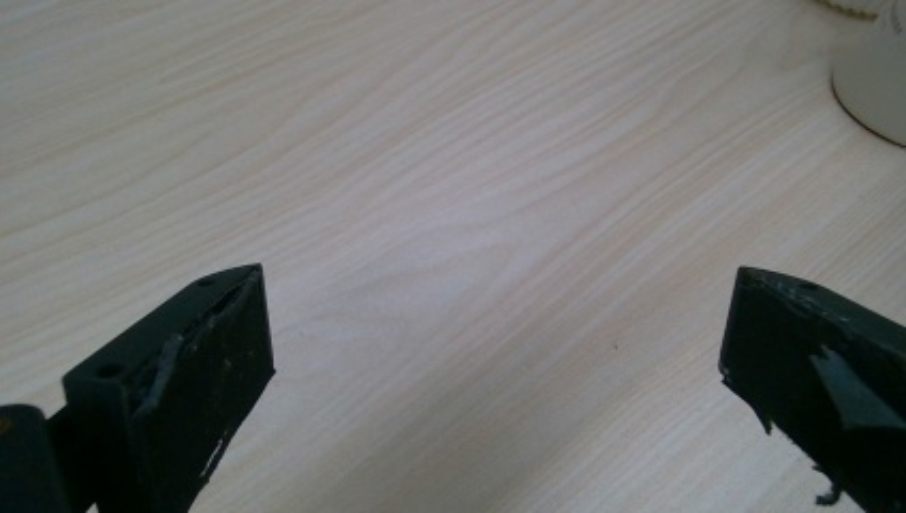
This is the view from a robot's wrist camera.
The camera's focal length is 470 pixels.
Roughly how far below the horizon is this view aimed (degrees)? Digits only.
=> 64
